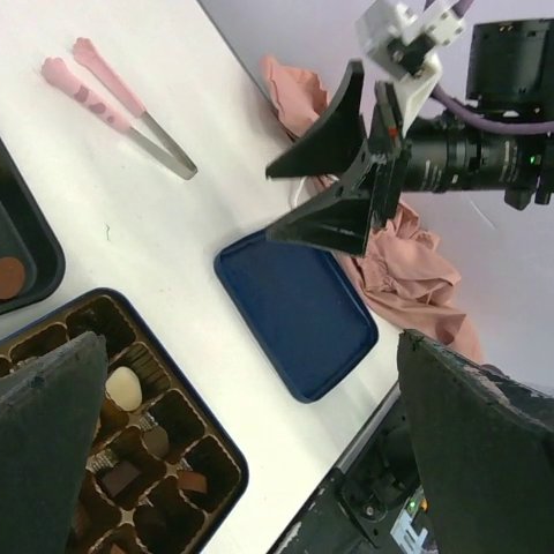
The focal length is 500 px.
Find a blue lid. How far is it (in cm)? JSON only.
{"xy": [284, 279], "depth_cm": 57.9}
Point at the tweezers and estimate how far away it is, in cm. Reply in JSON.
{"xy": [57, 74], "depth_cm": 48.1}
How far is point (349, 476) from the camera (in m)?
0.50
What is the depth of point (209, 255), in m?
0.52
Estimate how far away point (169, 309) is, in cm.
45.9
